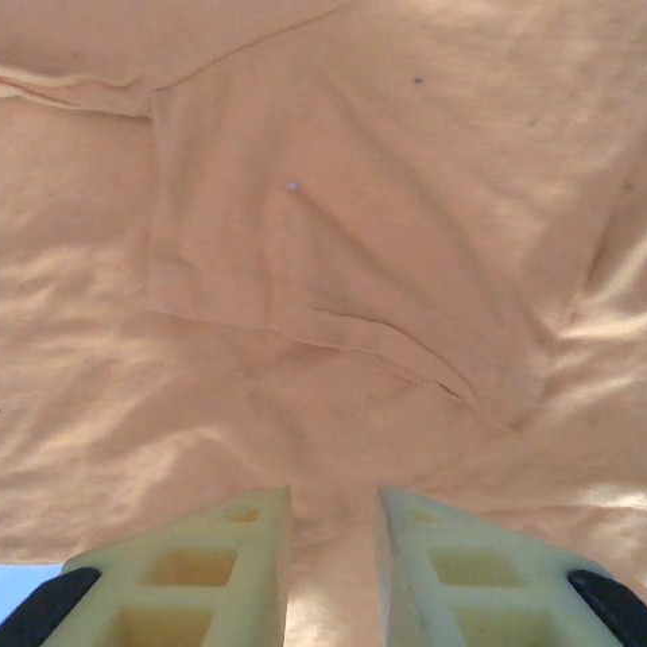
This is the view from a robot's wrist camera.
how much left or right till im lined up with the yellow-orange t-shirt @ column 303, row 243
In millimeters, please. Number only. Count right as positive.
-11

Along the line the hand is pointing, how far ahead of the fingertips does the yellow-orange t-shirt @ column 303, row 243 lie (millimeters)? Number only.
129

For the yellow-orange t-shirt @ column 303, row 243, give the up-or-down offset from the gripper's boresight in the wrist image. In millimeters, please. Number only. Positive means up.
8

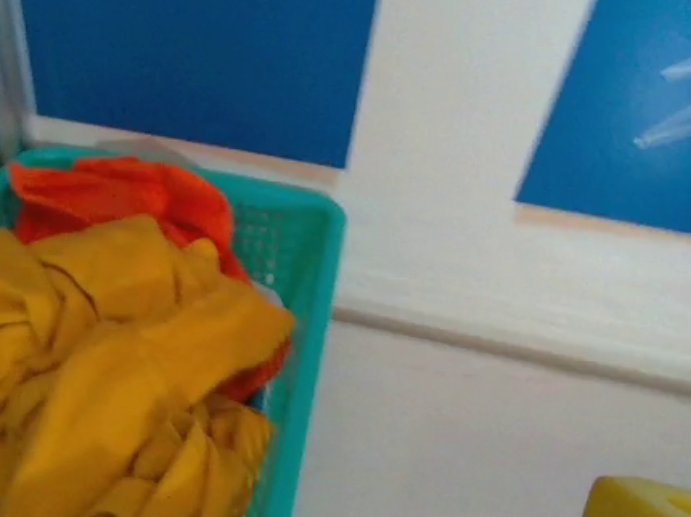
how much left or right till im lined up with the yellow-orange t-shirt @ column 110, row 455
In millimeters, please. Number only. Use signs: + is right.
-75

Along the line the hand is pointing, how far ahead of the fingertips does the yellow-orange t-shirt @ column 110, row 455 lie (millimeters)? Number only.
174

